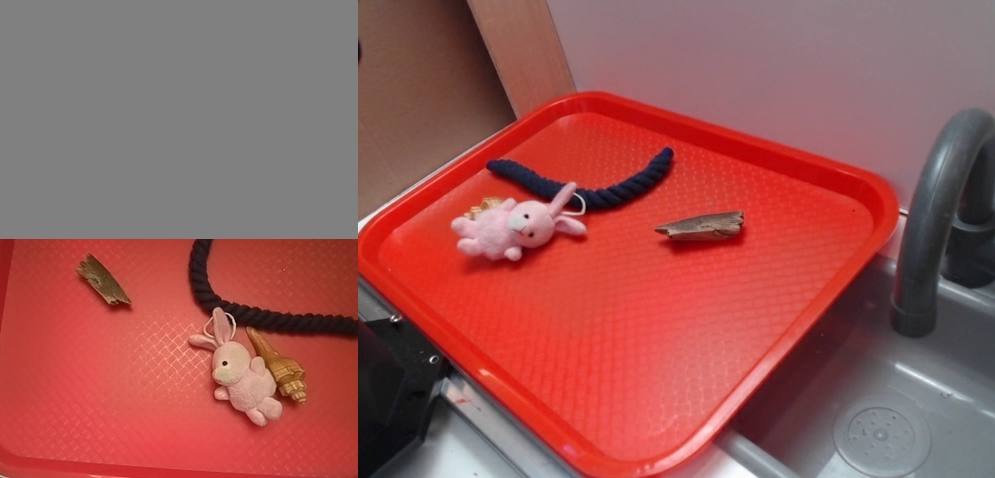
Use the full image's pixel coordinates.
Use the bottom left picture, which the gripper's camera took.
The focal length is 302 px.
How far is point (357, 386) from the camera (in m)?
0.266
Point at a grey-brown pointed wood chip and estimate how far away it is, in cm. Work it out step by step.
Pixel: (104, 279)
Edge pixels: (96, 291), (112, 276)
Span in pixels = sqrt((112 - 96)^2 + (291 - 276)^2) = 22 px
True span: about 2.1 cm
Distance from the camera = focal length * true span / span in pixels = 302 * 2.1 / 22 = 28.8 cm
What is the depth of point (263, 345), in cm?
26.5
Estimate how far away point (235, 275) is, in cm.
28.3
